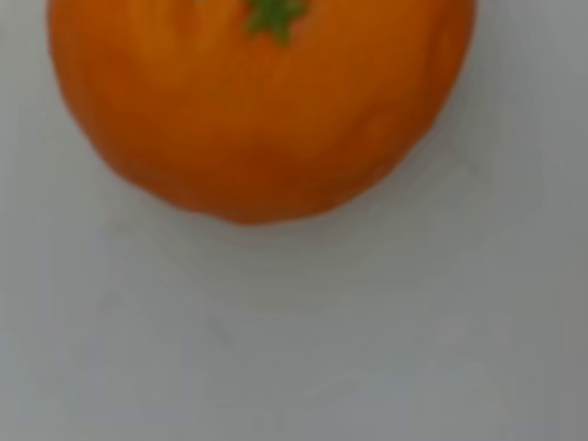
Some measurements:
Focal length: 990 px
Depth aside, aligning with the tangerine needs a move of one centimetre right and three centimetres up.
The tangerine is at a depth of fifteen centimetres.
